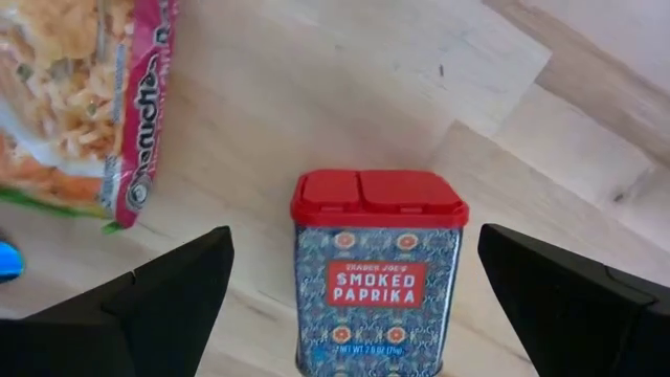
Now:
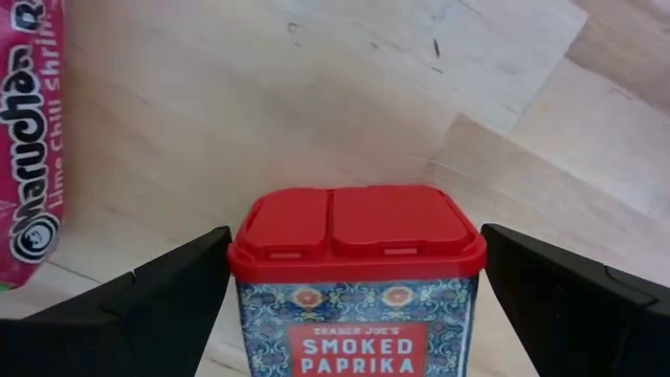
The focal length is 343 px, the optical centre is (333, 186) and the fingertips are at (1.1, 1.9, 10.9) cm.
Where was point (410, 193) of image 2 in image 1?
[418, 175]
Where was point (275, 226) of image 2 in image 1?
[323, 190]
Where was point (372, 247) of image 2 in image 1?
[391, 206]
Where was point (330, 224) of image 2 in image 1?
[361, 191]
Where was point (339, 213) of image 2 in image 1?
[367, 184]
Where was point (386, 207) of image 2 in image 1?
[400, 183]
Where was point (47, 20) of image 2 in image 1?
[169, 36]
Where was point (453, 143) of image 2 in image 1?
[451, 142]
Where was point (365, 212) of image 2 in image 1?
[385, 185]
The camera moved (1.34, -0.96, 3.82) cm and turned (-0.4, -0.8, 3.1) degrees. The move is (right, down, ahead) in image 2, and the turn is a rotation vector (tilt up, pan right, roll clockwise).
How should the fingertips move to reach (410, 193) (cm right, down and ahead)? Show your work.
Same point in image 1: (418, 175)
Lens distortion: small
Without the rotation = (418, 175) rotated by (0.4, 0.8, -3.1) degrees = (422, 168)
Parallax in y = 168 - 193 = -25 px
Pixels from centre = 168 - 186 = -18 px
Depth = (focal length · move down - pixels from centre · move ahead) / parallax = (343 · (-0.96) - (-18) · 3.82) / (-25) = (-329.28 - (-68.76)) / (-25) = -260.52 / (-25) = 10.4 cm
Right of the camera = (x - centre x) · depth / focal length = (410 - 333) · 10.4 / 343 = 2.3 cm
Down from the camera = (y - centre y) · depth / focal length = (193 - 186) · 10.4 / 343 = 0.2 cm
Offset = (right, down, depth) - fingertips = (2.3, 0.2, 10.4) - (1.1, 1.9, 10.9) = (1.2, -1.7, -0.5) cm
Would closing now pinch that exact spot? maybe
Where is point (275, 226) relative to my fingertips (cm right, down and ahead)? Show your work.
Same point in image 1: (323, 190)
Lens distortion: small
Without the rotation = (323, 190) rotated by (0.4, 0.8, -3.1) degrees = (328, 188)
Parallax in x = 328 - 275 = 53 px
Pixels from centre = 328 - 333 = -5 px
Depth = (focal length · move right - pixels from centre · move ahead) / parallax = (343 · 1.34 - (-5) · 3.82) / 53 = (459.62 - (-19.1)) / 53 = 478.72 / 53 = 9.0 cm
Right of the camera = (x - centre x) · depth / focal length = (275 - 333) · 9.0 / 343 = -1.5 cm
Down from the camera = (y - centre y) · depth / focal length = (226 - 186) · 9.0 / 343 = 1.0 cm
Offset = (right, down, depth) - fingertips = (-1.5, 1.0, 9.0) - (1.1, 1.9, 10.9) = (-2.6, -0.9, -1.9) cm
Would closing now pinch that exact spot? maybe
